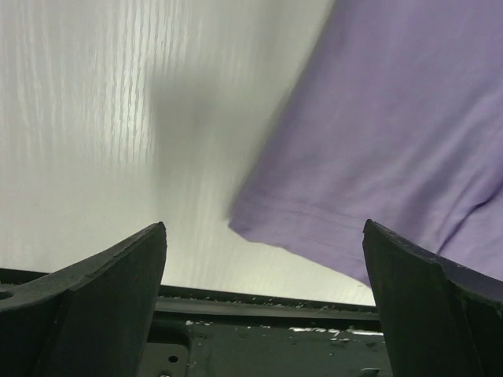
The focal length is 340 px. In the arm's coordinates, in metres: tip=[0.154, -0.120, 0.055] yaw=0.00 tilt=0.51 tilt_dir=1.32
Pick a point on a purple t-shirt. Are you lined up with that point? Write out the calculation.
Purple t-shirt: pixel (422, 141)
Where the gripper would land: (254, 191)
Offset right in the picture ~ 0.095 m
Offset up in the picture ~ 0.026 m
Picture right, in the arm's axes = (cos(yaw), sin(yaw)) = (cos(0.00), sin(0.00)) = (1.000, 0.000)
Picture up, in the arm's axes = (-sin(yaw), cos(yaw)) = (0.000, 1.000)
Move = offset right * picture right + offset up * picture up = 0.095 * (1.000, 0.000) + 0.026 * (0.000, 1.000) = (0.095, 0.026) m
Target = tip + move = (0.154, -0.120) + (0.095, 0.026) = (0.249, -0.094) m
Length of the move = sqrt(0.095**2 + 0.026**2) = 0.098 m
Lined up (within 0.02 m)? 0.098 >= 0.02, so no
